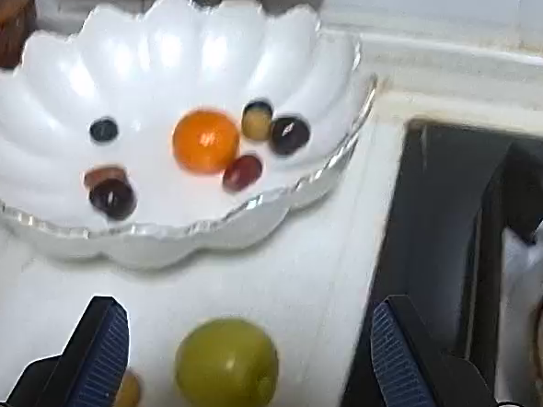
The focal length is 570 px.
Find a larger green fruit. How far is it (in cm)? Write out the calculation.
Location: (228, 358)
Edges: (175, 369), (278, 369)
Span in pixels = 278 - 175 = 103 px
Physical span ≈ 4.5 cm
Depth = focal length · physical span / span in pixels = 570 · 4.5 / 103 = 24.9 cm
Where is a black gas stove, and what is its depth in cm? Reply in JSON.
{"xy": [499, 226], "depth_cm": 26.9}
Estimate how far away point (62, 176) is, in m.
0.393
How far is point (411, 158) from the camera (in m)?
0.387
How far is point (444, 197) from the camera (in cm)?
35.5
